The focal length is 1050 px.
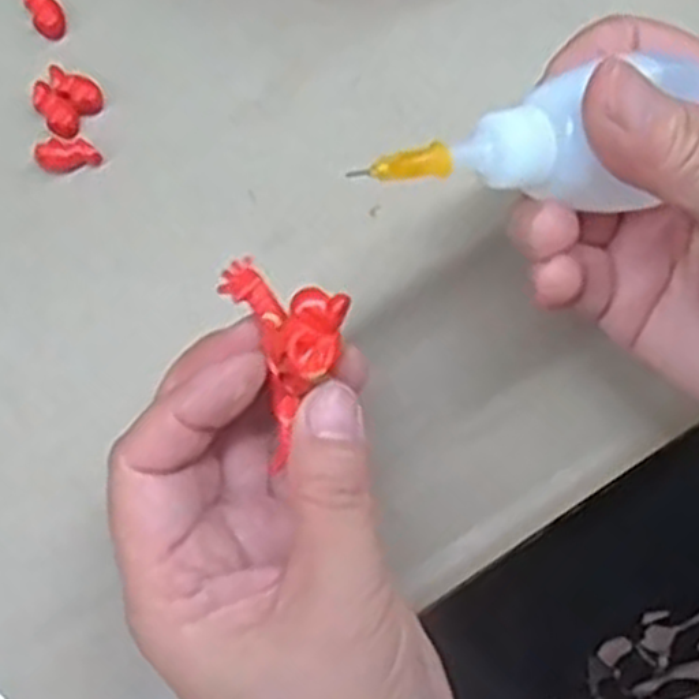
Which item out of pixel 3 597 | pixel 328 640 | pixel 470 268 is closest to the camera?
pixel 328 640

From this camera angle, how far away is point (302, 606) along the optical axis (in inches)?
9.03

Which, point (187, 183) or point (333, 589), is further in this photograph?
point (187, 183)

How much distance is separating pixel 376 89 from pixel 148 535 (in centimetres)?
16.0

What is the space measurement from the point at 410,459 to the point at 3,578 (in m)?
0.12

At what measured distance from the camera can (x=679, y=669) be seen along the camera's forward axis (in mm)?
314

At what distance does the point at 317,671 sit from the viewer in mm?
228

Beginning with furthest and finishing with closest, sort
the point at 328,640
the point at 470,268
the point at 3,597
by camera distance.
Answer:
the point at 470,268, the point at 3,597, the point at 328,640

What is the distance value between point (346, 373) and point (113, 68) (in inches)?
5.47

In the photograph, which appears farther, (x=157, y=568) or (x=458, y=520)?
(x=458, y=520)

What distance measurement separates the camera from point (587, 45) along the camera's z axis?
259 mm

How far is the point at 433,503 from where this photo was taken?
0.30m

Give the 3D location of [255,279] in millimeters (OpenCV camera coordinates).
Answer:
(-22, -16, 253)

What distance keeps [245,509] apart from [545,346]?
4.08 inches

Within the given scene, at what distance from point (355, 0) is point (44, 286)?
0.427 feet

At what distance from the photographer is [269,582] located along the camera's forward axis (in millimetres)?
243

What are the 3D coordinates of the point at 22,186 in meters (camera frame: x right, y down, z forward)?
(-0.096, -0.047, 0.317)

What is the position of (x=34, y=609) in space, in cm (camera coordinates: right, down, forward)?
(-8.6, 7.1, 28.4)

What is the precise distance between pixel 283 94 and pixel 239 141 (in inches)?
0.80

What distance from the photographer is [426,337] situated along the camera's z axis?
311mm

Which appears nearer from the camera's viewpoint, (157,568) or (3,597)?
(157,568)

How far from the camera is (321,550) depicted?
23.2cm

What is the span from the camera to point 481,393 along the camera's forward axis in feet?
1.02
